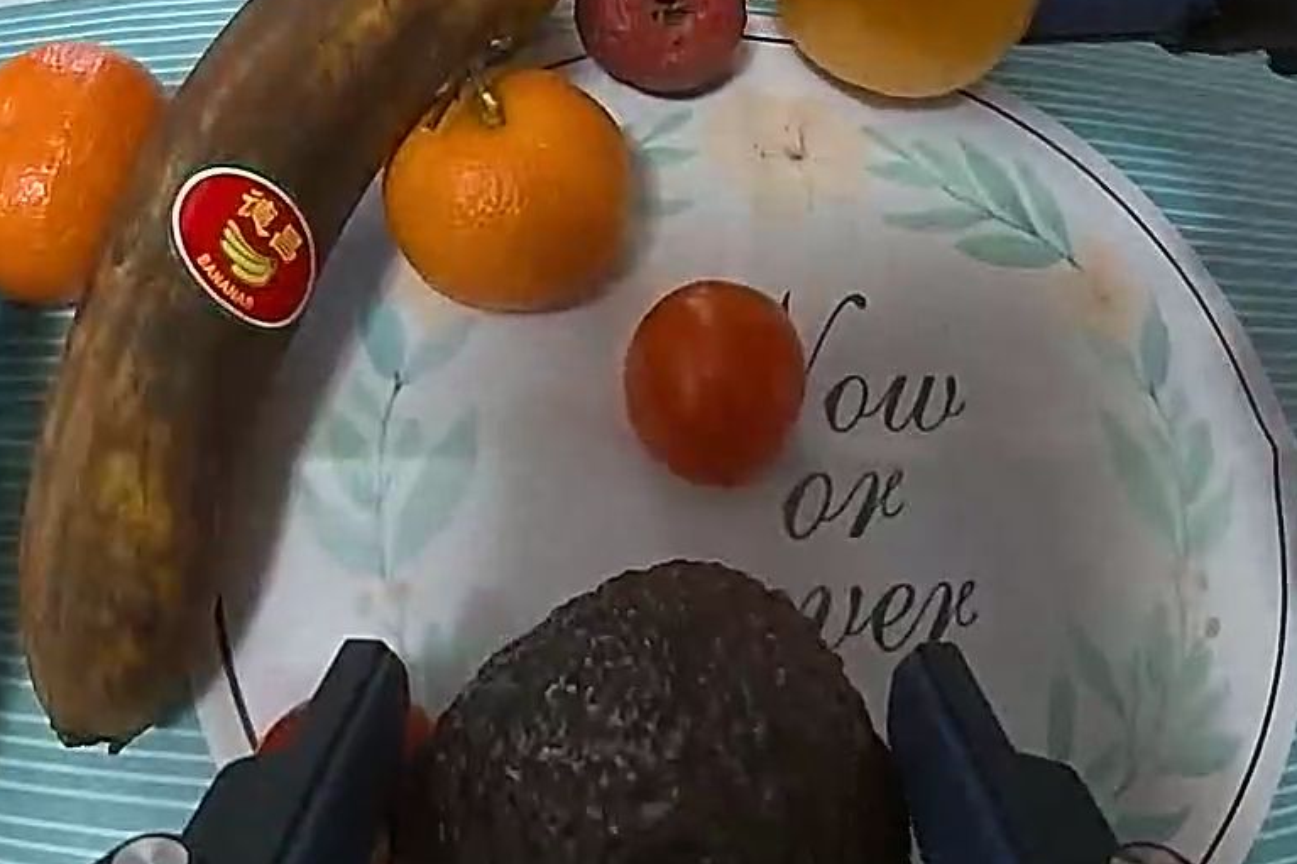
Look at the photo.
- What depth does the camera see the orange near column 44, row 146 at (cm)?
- Around 14.3cm.
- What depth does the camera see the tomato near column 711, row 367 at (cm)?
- Around 15.0cm.
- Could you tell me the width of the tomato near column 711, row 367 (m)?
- It's about 0.027m across.
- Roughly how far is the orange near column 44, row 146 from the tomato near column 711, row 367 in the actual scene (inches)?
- approx 4.4in
